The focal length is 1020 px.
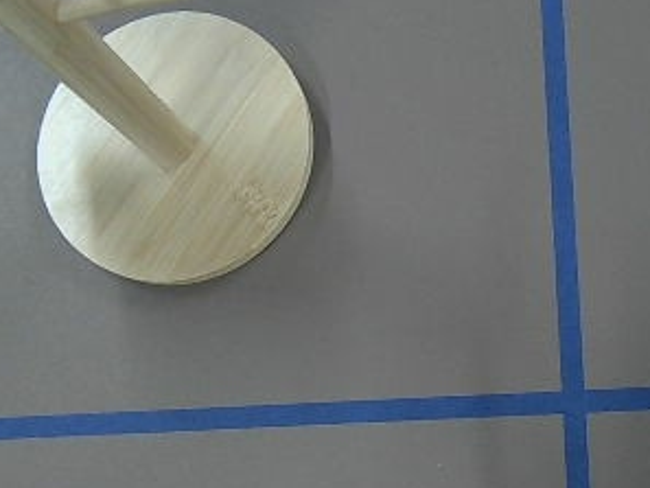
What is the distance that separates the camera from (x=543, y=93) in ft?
1.517

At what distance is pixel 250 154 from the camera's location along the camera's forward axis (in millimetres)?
470

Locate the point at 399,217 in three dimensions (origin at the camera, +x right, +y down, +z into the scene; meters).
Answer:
(0.034, -0.012, 0.462)

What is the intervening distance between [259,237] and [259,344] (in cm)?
4.8

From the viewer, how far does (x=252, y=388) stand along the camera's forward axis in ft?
1.501

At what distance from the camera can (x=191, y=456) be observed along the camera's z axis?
0.456 metres

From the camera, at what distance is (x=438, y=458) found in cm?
43.3

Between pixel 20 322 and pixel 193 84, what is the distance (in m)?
0.135

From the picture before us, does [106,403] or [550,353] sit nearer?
[550,353]

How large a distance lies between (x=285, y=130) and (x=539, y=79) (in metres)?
0.117

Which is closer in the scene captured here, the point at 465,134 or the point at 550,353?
the point at 550,353

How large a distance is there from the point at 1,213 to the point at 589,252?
0.273m

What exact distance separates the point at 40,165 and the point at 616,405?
11.07 inches

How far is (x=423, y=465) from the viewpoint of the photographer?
1.424 feet

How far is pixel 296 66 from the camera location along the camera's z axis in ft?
1.606

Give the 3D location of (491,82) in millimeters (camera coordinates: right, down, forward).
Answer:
(76, -74, 469)

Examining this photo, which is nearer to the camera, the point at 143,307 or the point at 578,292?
the point at 578,292

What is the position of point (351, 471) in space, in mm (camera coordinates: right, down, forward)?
(11, 99, 440)

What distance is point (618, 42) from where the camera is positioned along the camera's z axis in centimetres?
46.1

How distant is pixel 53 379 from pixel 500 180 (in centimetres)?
22.1

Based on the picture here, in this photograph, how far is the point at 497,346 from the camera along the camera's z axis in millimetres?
439
